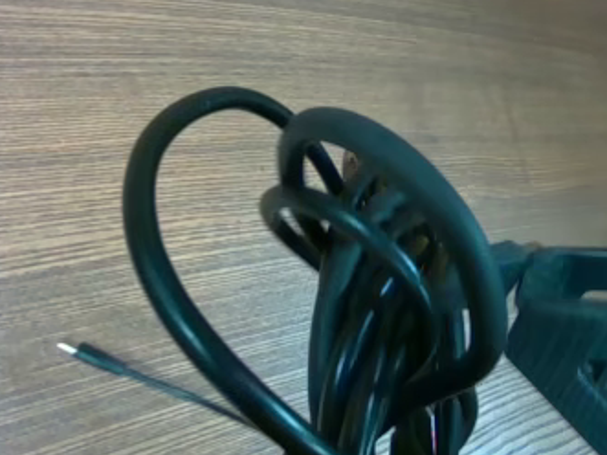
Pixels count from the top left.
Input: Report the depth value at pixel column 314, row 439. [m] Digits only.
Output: 0.076
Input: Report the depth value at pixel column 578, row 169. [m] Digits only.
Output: 0.522
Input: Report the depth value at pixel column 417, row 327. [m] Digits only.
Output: 0.092
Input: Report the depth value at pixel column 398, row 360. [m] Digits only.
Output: 0.091
